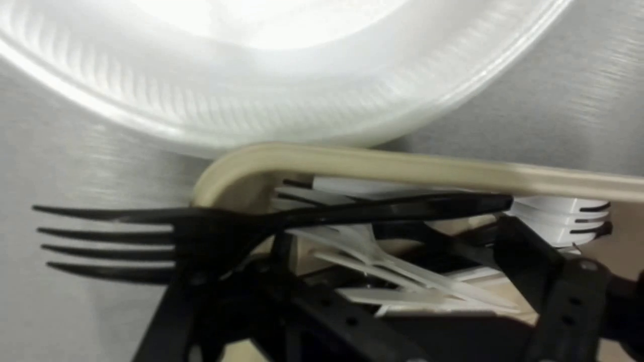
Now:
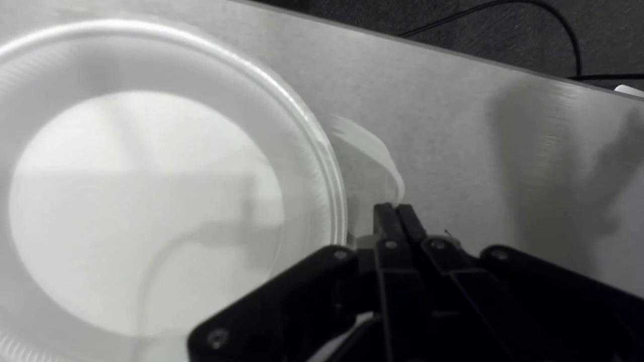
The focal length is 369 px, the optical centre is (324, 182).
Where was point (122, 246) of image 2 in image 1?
out of view
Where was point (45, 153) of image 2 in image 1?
out of view
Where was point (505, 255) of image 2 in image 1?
on the gripper
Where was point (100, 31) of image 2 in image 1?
out of view
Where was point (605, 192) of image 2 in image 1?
out of view
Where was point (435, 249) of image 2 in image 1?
on the gripper
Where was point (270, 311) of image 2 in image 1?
on the gripper
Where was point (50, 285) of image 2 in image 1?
out of view
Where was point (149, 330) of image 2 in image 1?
[244, 0]
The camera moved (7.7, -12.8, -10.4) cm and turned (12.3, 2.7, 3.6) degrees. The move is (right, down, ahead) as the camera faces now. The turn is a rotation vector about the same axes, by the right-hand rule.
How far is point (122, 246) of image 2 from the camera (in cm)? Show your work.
Same point in image 1: out of view, so can't triangulate
Estimated depth ~ 22.2 cm
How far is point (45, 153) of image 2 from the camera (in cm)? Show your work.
Same point in image 1: out of view, so can't triangulate
Estimated depth ~ 20.1 cm
